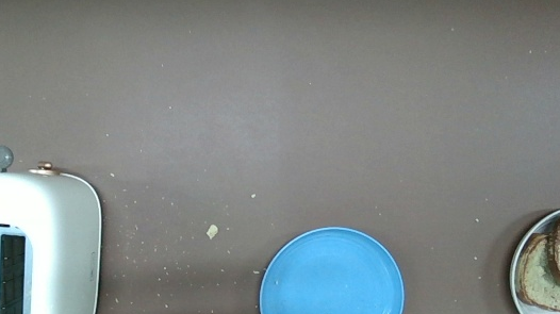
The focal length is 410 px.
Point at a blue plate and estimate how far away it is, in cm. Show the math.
Location: (331, 294)
Endpoints: (260, 297), (402, 297)
Size in pixels = 402 - 260 = 142 px
Actual size ≈ 19.6 cm
Depth = focal length × actual size / size in pixels = 410 × 19.6 / 142 = 56.6 cm
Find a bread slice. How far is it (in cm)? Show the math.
Location: (539, 290)
Endpoints: (539, 234), (539, 307)
Size in pixels = 307 - 234 = 73 px
Actual size ≈ 10.0 cm
Depth = focal length × actual size / size in pixels = 410 × 10.0 / 73 = 56.2 cm
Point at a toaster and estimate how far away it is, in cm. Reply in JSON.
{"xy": [12, 273], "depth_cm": 43.0}
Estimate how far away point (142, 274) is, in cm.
57.7
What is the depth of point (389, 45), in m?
0.557
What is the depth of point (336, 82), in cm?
56.0
